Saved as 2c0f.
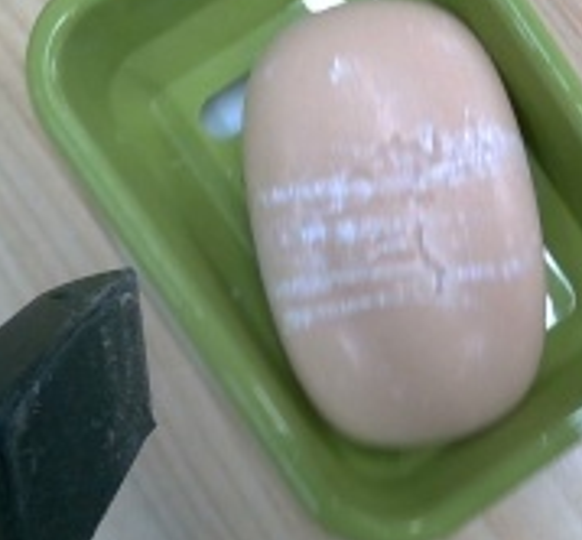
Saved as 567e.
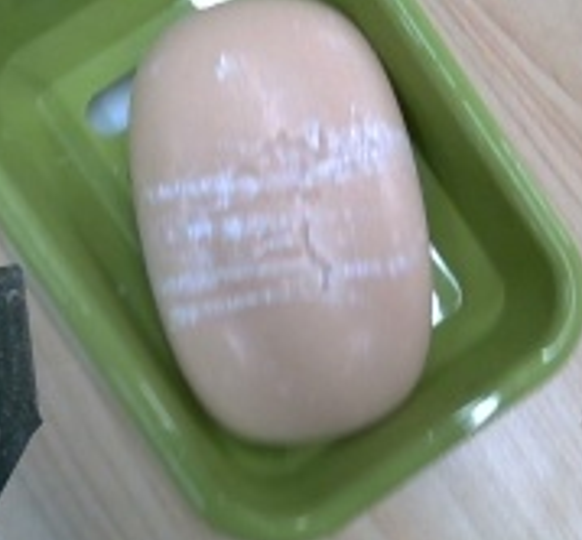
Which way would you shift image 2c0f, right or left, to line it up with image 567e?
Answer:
left
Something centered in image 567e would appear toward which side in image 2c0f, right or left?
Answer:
right
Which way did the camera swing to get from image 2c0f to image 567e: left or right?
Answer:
right
